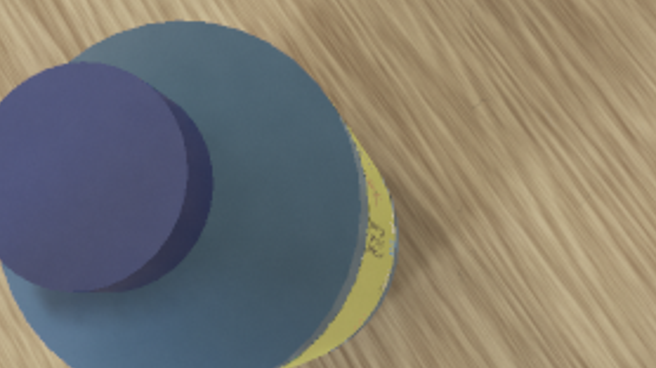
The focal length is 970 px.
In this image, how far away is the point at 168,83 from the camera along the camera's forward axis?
144mm

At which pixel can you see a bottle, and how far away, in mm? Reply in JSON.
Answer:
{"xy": [154, 199], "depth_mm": 121}

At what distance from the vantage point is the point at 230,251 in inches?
5.52

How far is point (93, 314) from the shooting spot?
0.144 m

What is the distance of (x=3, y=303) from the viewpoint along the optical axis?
0.865 feet
